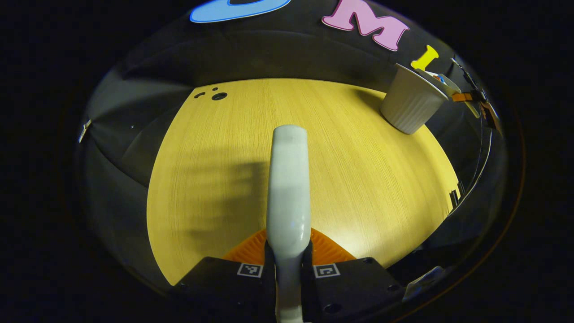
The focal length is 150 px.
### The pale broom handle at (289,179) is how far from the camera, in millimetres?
about 120 mm

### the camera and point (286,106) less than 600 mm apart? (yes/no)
yes

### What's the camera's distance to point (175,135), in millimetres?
about 285 mm

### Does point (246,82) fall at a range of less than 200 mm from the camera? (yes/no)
no

